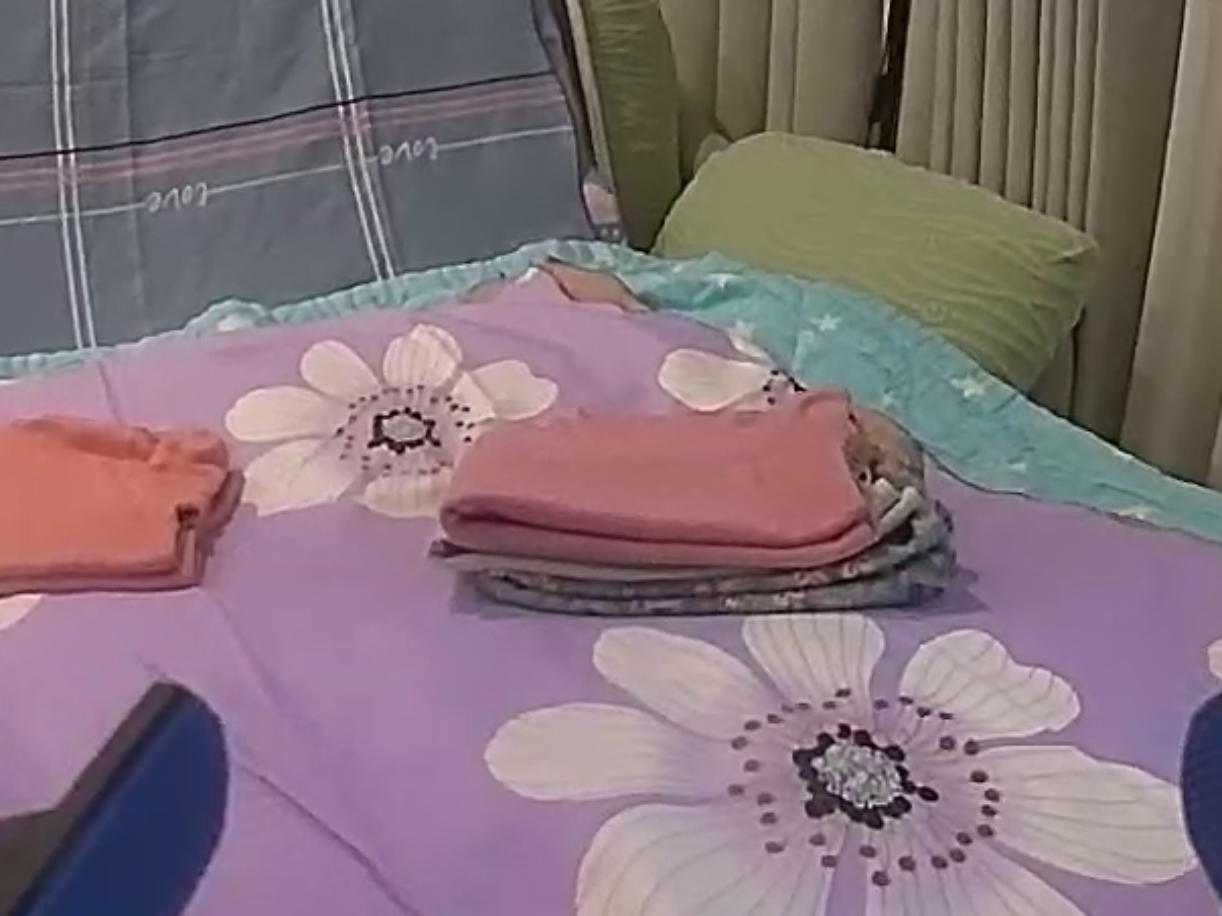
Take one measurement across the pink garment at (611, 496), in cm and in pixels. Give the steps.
Actual span: about 19.1 cm
Edge pixels: (441, 512), (855, 475)
Apparent span = sqrt((855 - 441)^2 + (512 - 475)^2) = 416 px
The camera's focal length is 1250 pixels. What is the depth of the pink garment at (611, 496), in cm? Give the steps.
Distance from the camera = focal length * actual span / apparent span = 1250 * 19.1 / 416 = 57.4 cm
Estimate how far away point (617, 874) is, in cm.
35.8
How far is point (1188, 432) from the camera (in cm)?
113.5
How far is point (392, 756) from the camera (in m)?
0.413
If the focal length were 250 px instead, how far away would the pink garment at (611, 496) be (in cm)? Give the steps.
Distance from the camera = focal length * actual span / apparent span = 250 * 19.1 / 416 = 11.5 cm
